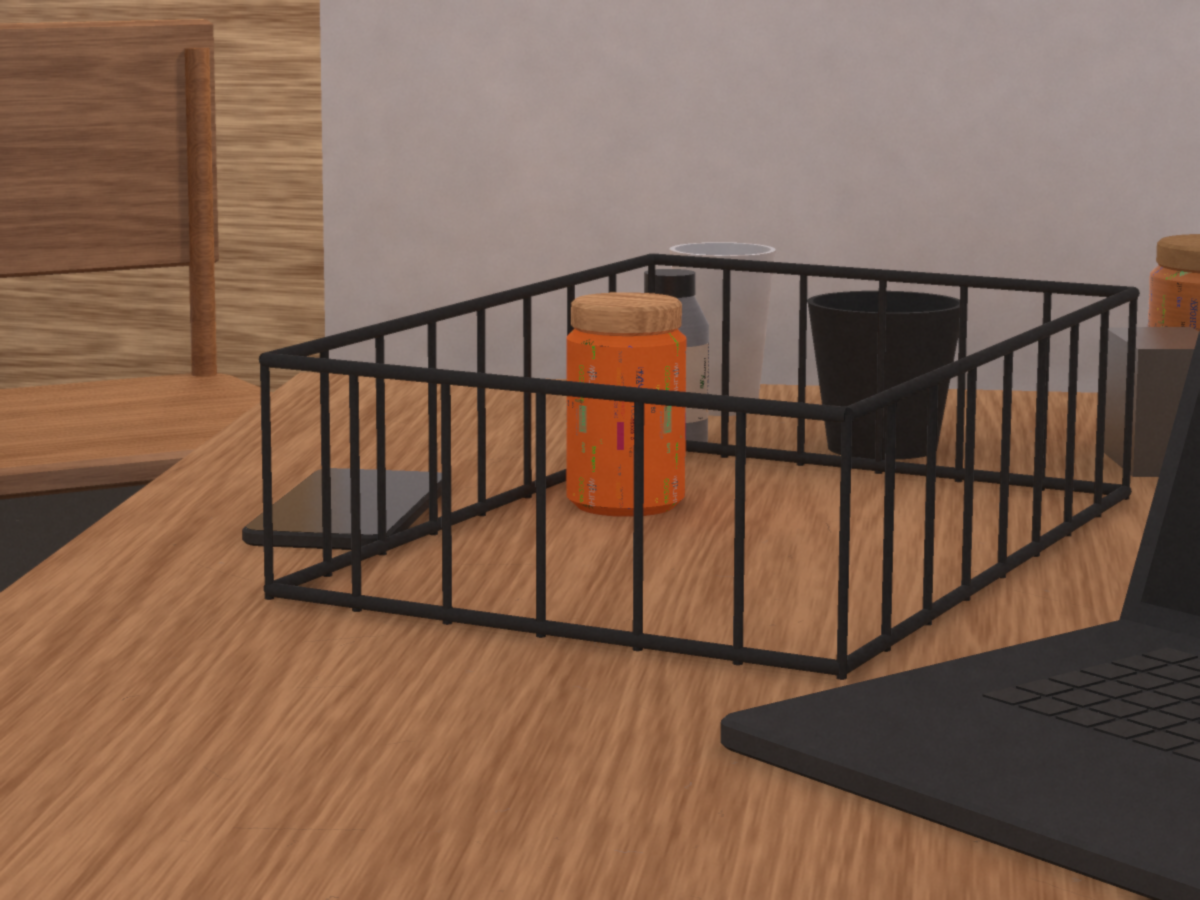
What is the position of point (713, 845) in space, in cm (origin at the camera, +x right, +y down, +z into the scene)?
(3.9, 13.6, 98.4)

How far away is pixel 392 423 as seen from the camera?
173.9 cm

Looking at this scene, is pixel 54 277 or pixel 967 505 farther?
pixel 54 277

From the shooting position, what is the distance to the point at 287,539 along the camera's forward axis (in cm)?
141.5

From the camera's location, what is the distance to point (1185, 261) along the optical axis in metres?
1.657

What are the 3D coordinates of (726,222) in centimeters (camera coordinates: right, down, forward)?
(8.8, -15.8, 199.0)

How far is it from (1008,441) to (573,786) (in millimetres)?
383

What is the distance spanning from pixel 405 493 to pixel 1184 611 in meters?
0.456

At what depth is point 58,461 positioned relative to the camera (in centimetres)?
270.5

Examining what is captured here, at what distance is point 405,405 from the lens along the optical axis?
5.898ft

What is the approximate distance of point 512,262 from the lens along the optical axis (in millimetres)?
2015

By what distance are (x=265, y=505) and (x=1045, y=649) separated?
36.2 centimetres

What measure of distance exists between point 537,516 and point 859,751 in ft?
0.791

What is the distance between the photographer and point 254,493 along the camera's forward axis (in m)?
1.541

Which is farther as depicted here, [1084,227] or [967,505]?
[1084,227]

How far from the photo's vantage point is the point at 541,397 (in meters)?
1.230

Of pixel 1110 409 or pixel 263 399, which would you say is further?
pixel 1110 409
